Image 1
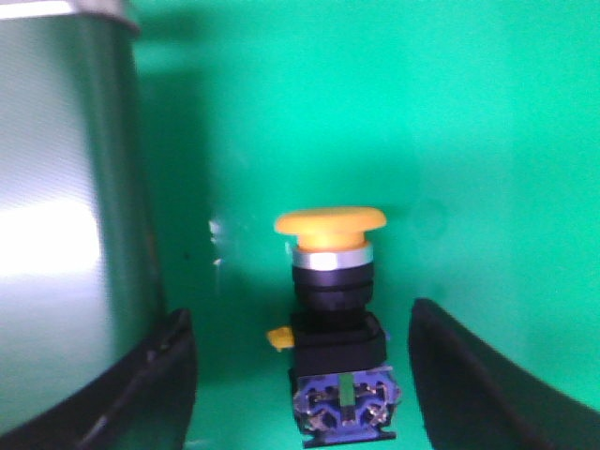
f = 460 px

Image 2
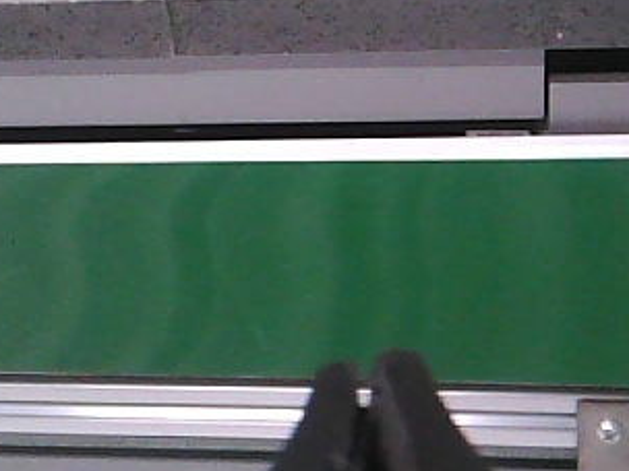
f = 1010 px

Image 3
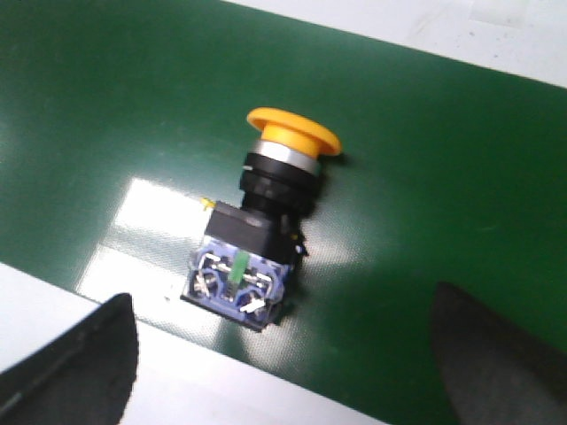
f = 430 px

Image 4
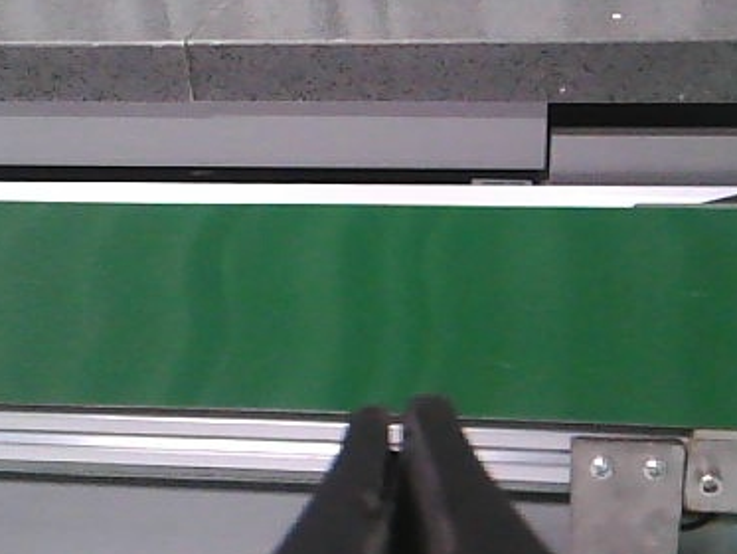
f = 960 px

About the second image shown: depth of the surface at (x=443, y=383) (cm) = 30.6
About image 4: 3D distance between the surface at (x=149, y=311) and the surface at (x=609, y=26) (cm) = 34.2
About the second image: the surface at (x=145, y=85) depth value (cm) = 62.7
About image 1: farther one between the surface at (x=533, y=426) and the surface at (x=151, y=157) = surface at (x=151, y=157)
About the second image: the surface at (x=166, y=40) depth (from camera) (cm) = 59.8
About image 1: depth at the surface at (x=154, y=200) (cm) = 15.6
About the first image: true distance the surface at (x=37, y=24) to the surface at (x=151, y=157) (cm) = 5.7
